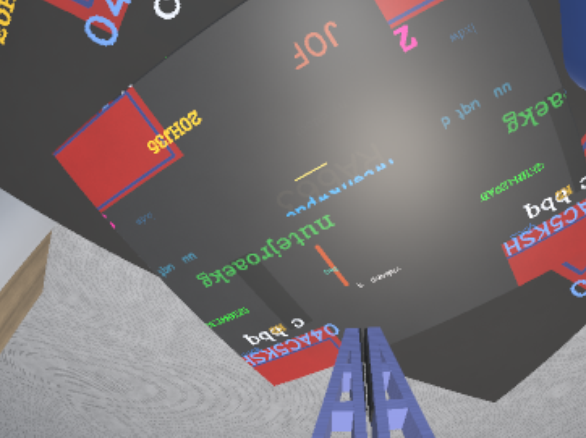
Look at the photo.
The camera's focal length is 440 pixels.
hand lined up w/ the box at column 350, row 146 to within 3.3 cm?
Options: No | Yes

Yes

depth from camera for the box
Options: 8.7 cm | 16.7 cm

16.7 cm

